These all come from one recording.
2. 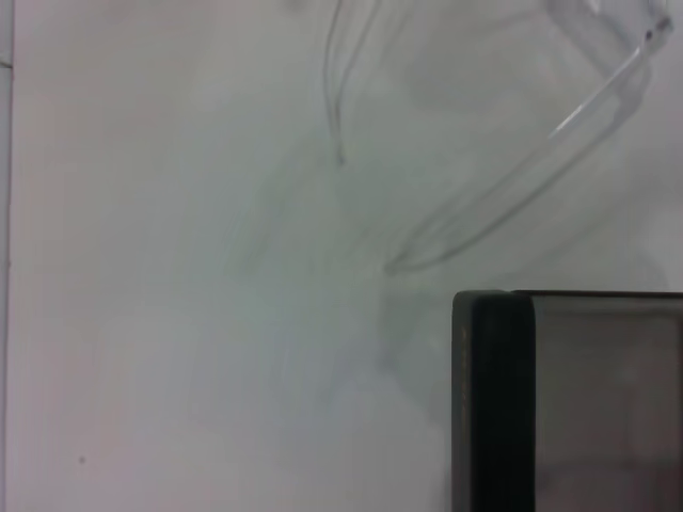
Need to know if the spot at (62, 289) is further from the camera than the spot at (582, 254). yes
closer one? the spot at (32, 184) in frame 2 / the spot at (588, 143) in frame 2 the spot at (588, 143) in frame 2
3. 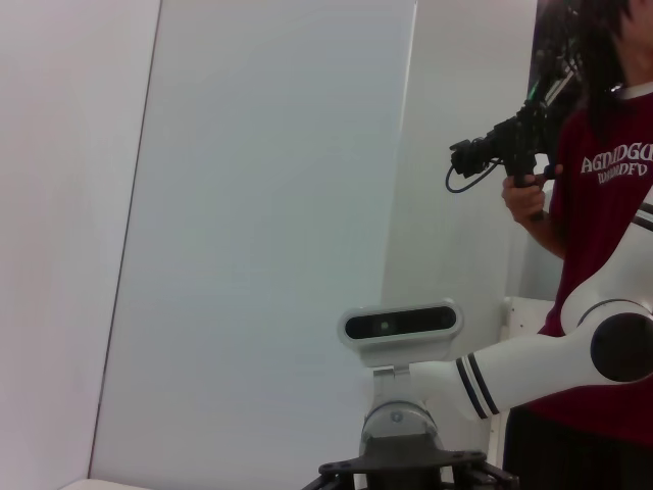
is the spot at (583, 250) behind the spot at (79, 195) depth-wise yes
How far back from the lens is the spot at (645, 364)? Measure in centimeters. ~51 cm
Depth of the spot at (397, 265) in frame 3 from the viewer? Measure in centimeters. ~177 cm
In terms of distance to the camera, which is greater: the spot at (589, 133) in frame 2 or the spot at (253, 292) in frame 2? the spot at (253, 292) in frame 2
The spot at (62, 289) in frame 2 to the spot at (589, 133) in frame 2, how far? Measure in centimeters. ~32 cm
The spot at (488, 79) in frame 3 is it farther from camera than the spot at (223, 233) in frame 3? yes
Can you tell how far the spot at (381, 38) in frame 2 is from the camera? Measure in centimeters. ~32 cm
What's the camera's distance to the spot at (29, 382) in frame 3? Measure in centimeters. ~73 cm
